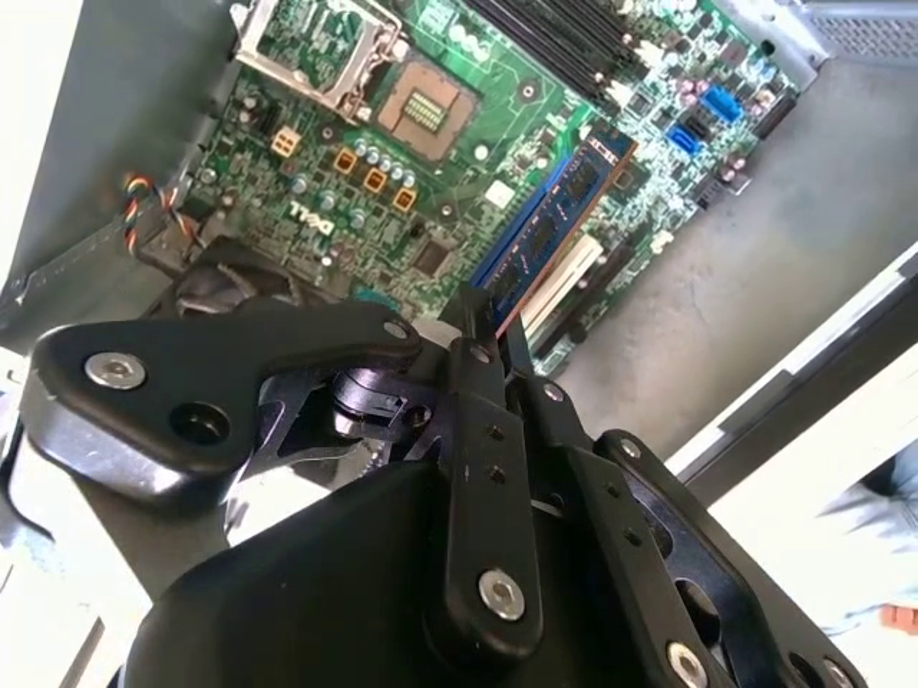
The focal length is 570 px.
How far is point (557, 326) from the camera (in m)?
0.353
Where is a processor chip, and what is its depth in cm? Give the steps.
Position in the image: (425, 111)
Opposite edges: (393, 88), (459, 131)
Size in the image = √((459 − 393)² + (131 − 88)²) = 79 px
Actual size ≈ 3.9 cm
Distance = focal length × actual size / size in the image = 570 × 3.9 / 79 = 28.1 cm
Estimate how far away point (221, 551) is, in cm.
6.3
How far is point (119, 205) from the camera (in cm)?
24.6
